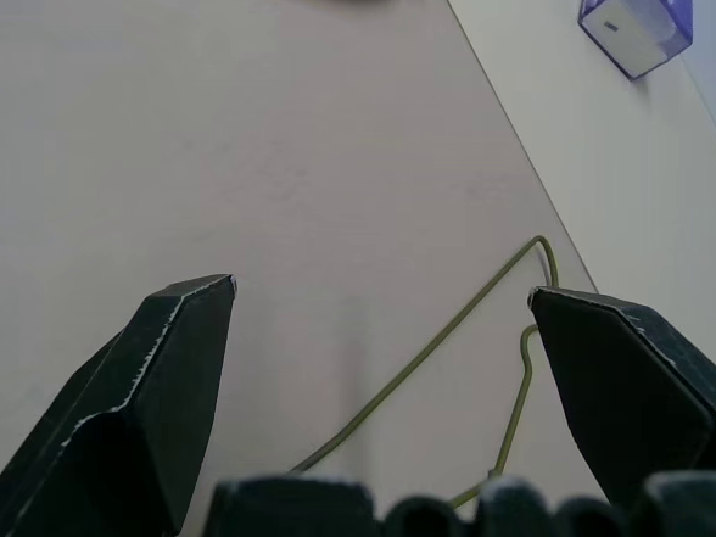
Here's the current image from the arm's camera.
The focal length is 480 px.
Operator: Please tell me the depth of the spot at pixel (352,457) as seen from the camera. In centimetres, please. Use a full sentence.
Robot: The scene depth at the spot at pixel (352,457) is 19.3 centimeters.
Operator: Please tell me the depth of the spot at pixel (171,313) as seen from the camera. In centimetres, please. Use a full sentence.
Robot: The scene depth at the spot at pixel (171,313) is 7.0 centimeters.
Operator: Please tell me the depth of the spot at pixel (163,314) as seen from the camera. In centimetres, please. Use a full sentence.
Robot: The scene depth at the spot at pixel (163,314) is 6.9 centimeters.
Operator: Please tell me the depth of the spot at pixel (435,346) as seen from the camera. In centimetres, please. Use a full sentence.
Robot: The scene depth at the spot at pixel (435,346) is 23.2 centimeters.
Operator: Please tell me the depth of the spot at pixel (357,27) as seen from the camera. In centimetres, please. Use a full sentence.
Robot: The scene depth at the spot at pixel (357,27) is 29.1 centimeters.
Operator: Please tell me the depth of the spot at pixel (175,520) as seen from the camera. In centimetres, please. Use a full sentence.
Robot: The scene depth at the spot at pixel (175,520) is 6.5 centimeters.
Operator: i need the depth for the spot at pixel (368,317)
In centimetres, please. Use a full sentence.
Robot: Measured from the camera, the spot at pixel (368,317) is 22.1 centimeters away.
